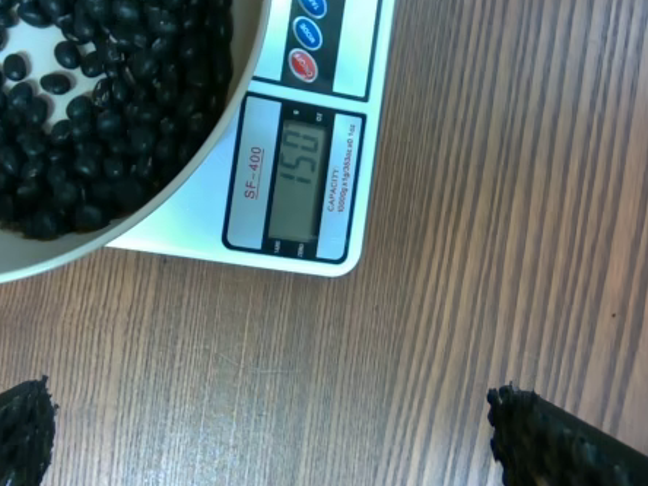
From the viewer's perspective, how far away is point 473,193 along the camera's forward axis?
231mm

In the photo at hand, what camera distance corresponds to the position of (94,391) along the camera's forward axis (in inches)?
8.25

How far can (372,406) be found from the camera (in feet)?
0.740

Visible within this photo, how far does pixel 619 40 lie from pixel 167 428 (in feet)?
0.937

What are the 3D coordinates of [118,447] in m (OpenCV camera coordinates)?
(-0.095, 0.095, 0.211)

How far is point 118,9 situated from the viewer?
0.532 feet

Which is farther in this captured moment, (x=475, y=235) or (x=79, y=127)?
(x=475, y=235)

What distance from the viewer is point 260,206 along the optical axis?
20.1 centimetres

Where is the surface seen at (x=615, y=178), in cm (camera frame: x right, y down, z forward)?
(14.1, -3.1, 24.1)

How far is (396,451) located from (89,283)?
0.163 m

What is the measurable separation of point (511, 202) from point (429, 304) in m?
0.063

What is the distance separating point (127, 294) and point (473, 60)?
0.644ft

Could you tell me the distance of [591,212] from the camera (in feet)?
0.786

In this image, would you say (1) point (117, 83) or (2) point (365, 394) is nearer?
(1) point (117, 83)

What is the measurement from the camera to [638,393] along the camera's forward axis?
0.243 metres

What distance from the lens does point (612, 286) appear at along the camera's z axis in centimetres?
24.1

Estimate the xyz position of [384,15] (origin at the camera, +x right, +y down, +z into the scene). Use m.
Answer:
(0.026, -0.101, 0.212)

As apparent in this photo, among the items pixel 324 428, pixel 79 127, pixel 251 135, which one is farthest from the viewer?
pixel 324 428

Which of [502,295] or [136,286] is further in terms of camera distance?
[502,295]

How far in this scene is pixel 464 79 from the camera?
0.756ft

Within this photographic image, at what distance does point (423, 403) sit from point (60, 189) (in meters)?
0.183

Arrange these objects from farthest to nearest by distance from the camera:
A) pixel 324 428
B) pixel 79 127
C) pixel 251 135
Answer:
pixel 324 428 > pixel 251 135 > pixel 79 127
